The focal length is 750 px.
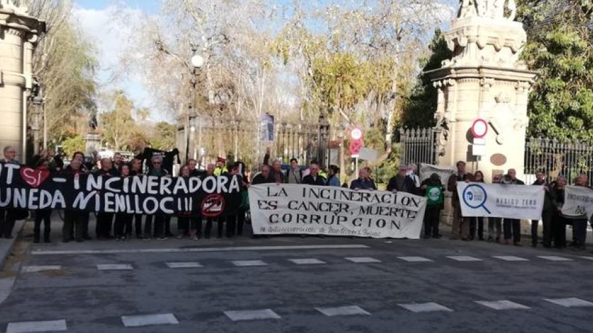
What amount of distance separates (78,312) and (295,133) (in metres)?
17.3

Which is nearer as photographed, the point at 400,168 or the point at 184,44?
the point at 400,168

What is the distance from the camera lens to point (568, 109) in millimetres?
25766

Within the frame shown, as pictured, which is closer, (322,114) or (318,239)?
(318,239)

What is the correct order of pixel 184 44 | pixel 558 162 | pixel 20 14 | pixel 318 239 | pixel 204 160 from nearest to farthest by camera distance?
1. pixel 318 239
2. pixel 20 14
3. pixel 558 162
4. pixel 204 160
5. pixel 184 44

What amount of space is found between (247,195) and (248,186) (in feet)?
0.78

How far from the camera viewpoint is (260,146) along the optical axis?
2837 cm

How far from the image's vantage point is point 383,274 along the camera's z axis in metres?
10.9

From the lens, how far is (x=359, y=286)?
9818mm

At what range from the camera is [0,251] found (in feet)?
38.9

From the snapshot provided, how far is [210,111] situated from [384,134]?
12.6 metres

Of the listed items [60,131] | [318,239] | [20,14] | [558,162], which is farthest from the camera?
[60,131]

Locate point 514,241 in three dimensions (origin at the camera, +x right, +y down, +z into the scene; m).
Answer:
(4.77, 1.64, 16.27)

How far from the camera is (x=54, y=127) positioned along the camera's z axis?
53.2 meters

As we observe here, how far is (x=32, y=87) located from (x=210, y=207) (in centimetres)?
1021

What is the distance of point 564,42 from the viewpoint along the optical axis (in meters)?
25.2

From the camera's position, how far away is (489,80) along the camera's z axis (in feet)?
67.3

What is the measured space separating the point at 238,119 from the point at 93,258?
12322mm

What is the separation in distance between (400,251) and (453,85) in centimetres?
827

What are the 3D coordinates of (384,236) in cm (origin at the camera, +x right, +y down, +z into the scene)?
(189, 151, 1612)

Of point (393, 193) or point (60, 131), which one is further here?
point (60, 131)

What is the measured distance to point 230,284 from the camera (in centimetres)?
975

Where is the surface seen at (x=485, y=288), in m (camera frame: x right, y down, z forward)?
(2.53, 1.64, 9.97)
